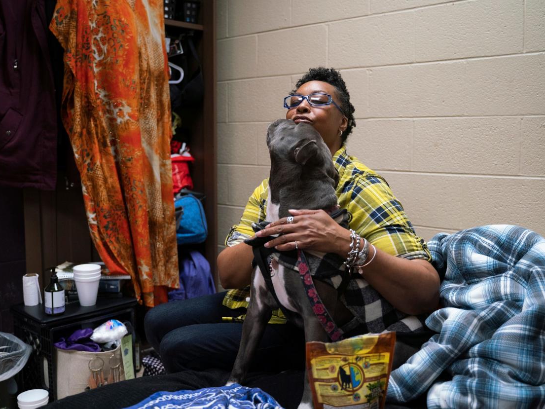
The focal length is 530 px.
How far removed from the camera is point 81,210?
9.45 ft

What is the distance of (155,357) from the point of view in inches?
101

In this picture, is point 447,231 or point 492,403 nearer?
point 492,403

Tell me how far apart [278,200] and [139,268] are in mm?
1490

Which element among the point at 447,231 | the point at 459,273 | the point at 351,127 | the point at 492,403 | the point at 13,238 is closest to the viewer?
the point at 492,403

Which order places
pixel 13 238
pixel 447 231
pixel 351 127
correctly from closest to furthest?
pixel 351 127 → pixel 447 231 → pixel 13 238

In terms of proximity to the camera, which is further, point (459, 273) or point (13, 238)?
point (13, 238)

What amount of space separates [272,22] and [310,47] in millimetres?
331

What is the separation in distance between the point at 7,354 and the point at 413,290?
168 cm

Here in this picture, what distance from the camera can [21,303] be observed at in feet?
8.24

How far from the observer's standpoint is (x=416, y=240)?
1.54m

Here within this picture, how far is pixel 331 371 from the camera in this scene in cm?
115

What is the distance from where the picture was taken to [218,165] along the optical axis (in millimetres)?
3329

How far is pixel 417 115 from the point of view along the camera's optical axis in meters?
2.40

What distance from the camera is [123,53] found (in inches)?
101

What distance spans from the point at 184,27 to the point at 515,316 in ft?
8.17

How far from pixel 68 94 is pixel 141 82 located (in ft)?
1.17

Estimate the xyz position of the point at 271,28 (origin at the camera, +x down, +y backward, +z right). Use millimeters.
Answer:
(-976, -2970, -5)

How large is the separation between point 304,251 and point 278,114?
1.72 meters

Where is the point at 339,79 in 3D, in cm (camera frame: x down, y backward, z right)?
(-44, -188, 24)

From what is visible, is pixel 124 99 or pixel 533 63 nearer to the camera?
pixel 533 63

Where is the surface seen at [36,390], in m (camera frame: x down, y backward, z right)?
(0.76, -2.19, -0.96)

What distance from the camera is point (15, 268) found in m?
2.84
